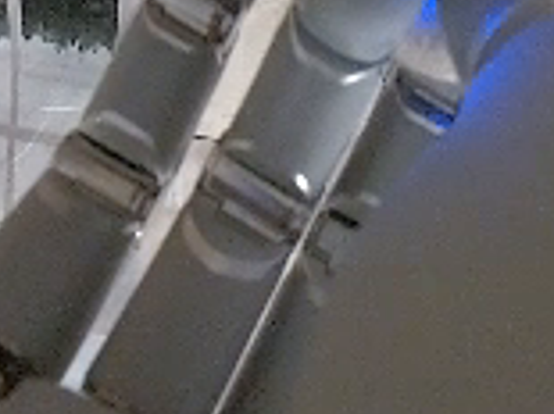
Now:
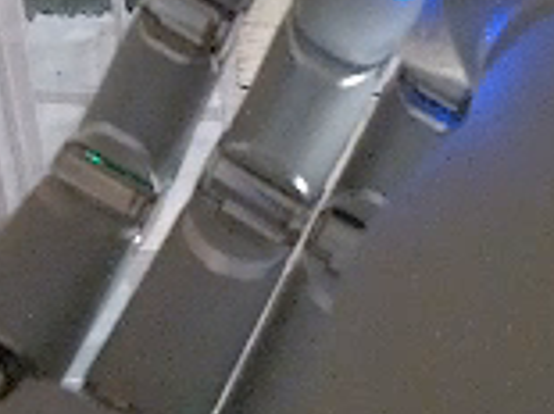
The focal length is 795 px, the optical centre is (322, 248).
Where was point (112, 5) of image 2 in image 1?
[9, 30]
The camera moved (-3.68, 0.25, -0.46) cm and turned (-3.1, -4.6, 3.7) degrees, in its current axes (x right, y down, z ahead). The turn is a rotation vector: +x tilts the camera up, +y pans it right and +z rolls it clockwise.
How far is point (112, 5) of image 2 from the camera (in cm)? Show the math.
In image 1: (9, 30)
Lens distortion: small, but non-square pixels can throw off triangulation
Estimated depth ~ 60.5 cm
